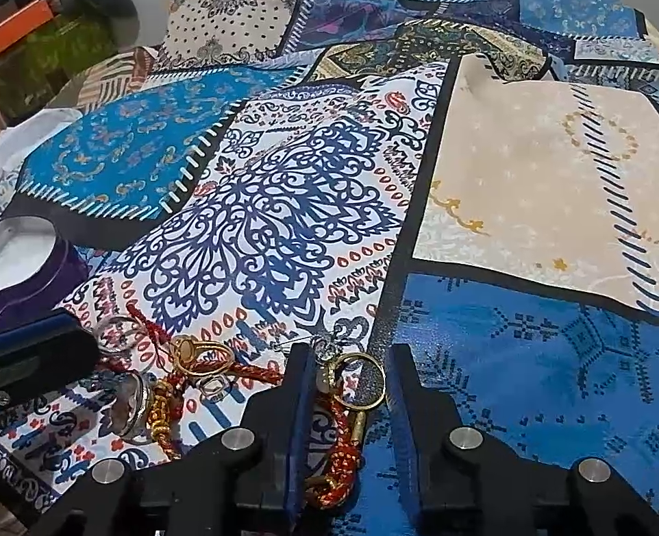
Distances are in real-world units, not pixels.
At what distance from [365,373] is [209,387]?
0.051m

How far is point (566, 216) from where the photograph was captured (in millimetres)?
174

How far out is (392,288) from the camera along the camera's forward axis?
14.4 centimetres

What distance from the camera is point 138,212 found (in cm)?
26.7

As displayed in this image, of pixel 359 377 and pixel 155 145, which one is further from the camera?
pixel 155 145

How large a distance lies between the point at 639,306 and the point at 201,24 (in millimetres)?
650

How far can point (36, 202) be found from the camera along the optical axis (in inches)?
11.38

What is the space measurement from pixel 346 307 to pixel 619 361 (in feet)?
0.316

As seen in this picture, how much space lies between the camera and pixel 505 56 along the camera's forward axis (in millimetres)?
365

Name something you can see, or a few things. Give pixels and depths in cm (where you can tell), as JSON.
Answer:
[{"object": "bedspread", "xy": [563, 186], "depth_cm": 19.2}, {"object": "gold ring", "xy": [357, 381]}, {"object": "red-gold cord", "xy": [340, 453]}]

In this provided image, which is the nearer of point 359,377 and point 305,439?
point 305,439

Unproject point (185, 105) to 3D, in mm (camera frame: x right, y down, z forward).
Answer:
(-136, -151, 362)

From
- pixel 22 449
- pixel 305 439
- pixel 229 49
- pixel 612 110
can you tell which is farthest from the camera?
pixel 229 49

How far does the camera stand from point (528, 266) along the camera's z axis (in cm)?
14.8

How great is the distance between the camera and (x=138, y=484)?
6.8 centimetres

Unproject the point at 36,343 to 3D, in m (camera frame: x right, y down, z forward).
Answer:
(-0.092, 0.024, 0.108)

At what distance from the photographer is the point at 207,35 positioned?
544mm

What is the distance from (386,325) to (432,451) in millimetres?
60
